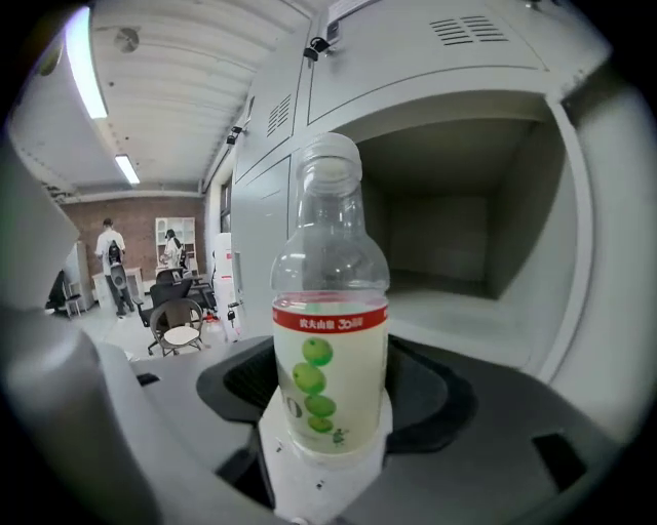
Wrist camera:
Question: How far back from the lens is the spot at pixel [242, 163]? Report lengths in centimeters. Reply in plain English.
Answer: Seen from the camera, the spot at pixel [242, 163] lies at a depth of 30 cm.

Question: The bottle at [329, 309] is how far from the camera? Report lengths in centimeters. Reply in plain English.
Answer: The depth of the bottle at [329, 309] is 6 cm.

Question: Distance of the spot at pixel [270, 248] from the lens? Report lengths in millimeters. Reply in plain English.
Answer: The spot at pixel [270, 248] is at a depth of 226 mm.

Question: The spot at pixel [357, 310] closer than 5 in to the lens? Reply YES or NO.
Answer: YES

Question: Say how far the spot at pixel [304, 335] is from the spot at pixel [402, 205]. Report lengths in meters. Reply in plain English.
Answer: The straight-line distance between the spot at pixel [304, 335] and the spot at pixel [402, 205] is 0.51 m.

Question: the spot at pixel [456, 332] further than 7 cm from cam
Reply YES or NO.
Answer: YES

